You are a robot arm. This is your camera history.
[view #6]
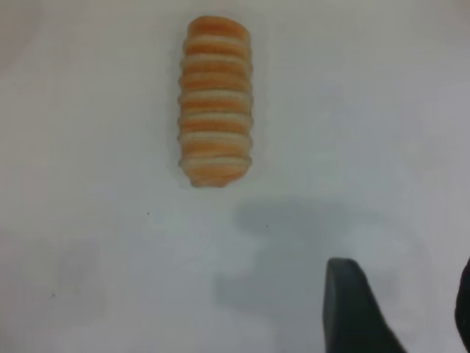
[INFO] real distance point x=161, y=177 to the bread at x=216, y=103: 0.086 m
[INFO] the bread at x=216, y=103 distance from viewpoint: 0.367 m
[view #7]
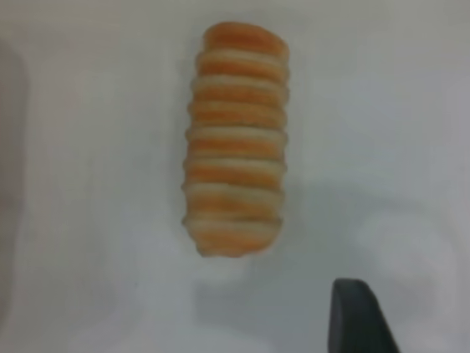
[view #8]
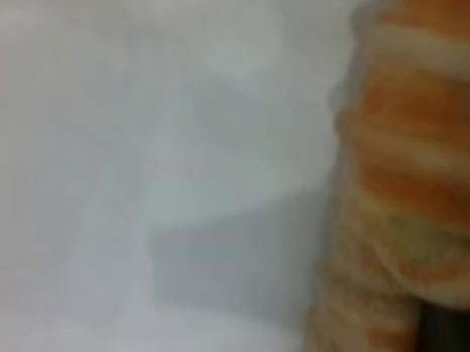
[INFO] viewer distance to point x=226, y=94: 0.135 m
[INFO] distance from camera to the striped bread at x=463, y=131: 0.094 m
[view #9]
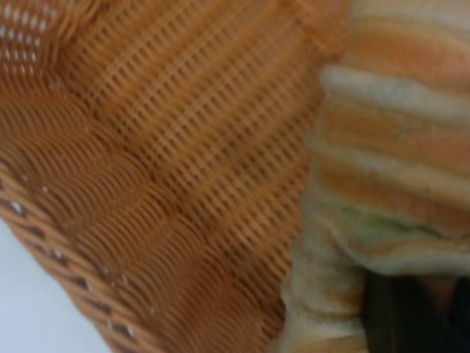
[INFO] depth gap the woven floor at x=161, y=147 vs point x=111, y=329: 0.075 m
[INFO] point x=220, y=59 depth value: 0.248 m
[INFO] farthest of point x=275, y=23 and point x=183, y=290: point x=275, y=23
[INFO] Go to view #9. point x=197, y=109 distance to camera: 0.248 m
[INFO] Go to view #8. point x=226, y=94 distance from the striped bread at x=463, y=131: 0.056 m
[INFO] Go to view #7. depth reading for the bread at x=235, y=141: 0.303 m
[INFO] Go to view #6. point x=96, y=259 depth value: 0.389 m
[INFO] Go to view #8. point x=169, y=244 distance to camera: 0.148 m
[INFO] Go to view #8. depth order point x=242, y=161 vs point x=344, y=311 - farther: point x=242, y=161
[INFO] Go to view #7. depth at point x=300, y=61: 0.355 m
